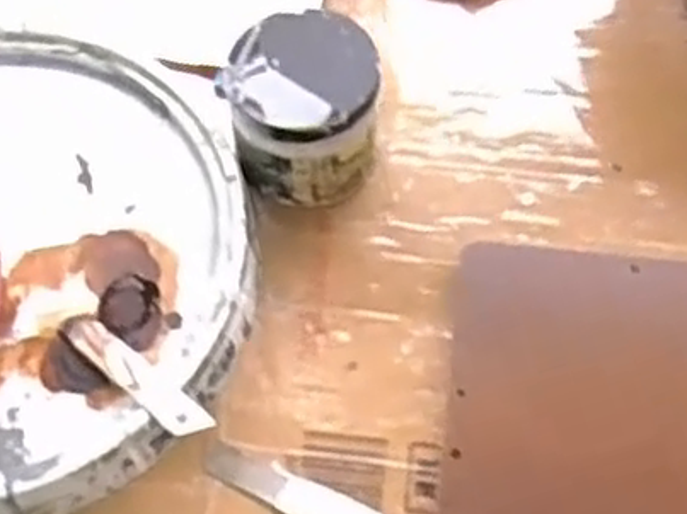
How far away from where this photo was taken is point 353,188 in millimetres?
644

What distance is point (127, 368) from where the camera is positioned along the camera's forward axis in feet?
1.855

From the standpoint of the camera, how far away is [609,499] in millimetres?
575

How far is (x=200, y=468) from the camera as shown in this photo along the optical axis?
1.874 feet

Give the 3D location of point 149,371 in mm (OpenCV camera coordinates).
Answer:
(-96, 57, 565)

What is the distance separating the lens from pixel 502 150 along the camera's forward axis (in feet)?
2.206

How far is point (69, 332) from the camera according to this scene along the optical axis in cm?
58.2

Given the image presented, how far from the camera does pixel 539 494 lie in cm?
56.9

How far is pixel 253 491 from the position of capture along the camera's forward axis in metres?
0.567

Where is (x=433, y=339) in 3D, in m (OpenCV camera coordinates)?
(0.047, 0.043, 0.606)

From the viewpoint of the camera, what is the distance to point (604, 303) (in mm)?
609

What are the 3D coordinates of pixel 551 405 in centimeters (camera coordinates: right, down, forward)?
(10.4, 7.5, 58.8)
